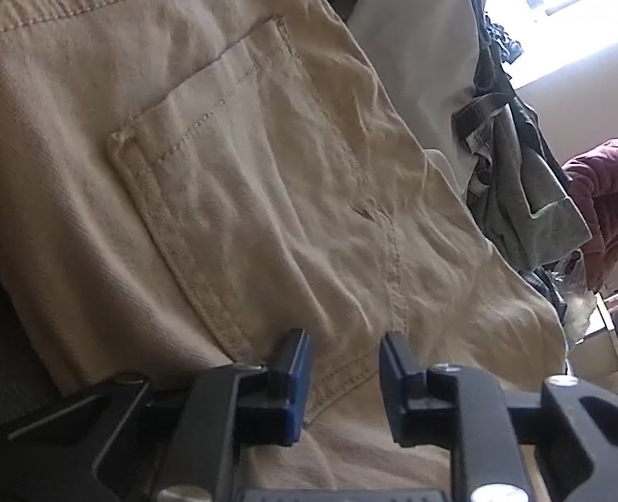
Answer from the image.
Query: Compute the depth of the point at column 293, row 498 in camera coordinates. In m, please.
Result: about 0.063m
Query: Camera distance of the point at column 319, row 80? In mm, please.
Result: about 225mm
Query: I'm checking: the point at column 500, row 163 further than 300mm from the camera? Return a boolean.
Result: true
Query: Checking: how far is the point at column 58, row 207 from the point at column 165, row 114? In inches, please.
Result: about 1.7in
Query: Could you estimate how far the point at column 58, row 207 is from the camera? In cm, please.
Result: about 9.8cm
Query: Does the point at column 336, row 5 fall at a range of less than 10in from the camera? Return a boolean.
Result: false
